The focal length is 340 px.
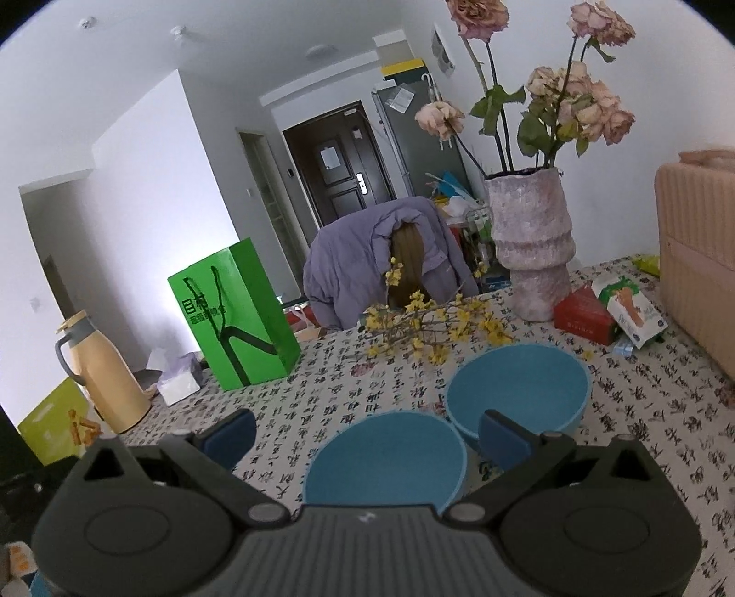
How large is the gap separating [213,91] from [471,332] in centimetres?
368.4

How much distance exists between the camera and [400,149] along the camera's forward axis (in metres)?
2.759

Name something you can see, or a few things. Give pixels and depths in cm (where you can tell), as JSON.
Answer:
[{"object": "beige case", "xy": [698, 257]}, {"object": "rough grey vase", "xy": [533, 243], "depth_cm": 45.9}, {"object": "red box", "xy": [581, 314], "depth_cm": 43.9}]

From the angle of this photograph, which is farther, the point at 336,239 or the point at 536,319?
the point at 336,239

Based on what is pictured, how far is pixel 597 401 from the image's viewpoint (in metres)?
0.336

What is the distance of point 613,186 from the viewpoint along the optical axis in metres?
0.665

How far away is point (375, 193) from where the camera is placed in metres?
4.616

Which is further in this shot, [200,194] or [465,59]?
[200,194]

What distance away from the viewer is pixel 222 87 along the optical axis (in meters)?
2.804

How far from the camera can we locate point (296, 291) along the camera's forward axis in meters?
3.722

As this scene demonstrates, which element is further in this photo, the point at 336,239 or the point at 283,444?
the point at 336,239

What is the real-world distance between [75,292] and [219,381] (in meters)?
4.246

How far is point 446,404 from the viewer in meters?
0.330

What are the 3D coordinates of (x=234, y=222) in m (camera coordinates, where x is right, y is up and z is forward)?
(-1.187, 0.971, 2.766)

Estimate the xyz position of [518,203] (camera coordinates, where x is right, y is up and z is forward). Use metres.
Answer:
(0.220, 0.189, 0.443)

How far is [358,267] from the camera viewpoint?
4.094ft

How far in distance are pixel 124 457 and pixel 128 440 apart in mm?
807

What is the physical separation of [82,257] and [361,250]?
382.2 cm
